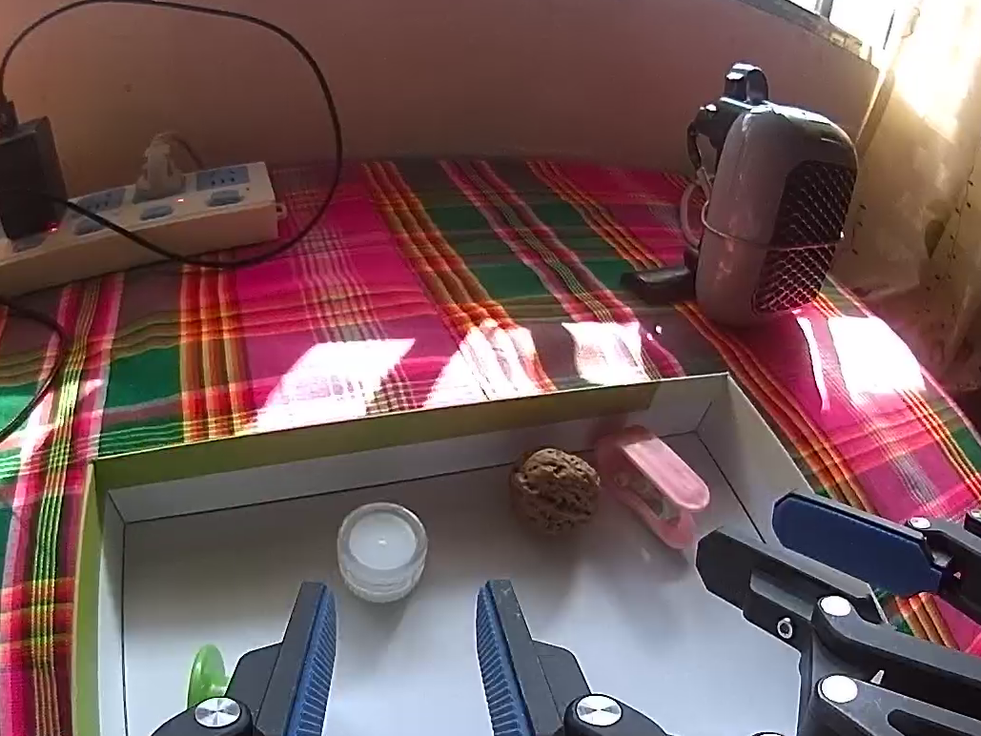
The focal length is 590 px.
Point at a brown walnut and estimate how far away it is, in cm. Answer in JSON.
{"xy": [554, 491], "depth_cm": 18.3}
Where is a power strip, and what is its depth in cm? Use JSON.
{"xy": [99, 241], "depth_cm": 28.7}
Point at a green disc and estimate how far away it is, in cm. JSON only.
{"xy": [206, 672], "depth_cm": 13.0}
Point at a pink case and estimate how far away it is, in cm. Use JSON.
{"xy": [654, 481], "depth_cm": 18.8}
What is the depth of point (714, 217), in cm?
26.3
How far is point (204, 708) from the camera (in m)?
0.077
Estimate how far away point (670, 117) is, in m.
0.438
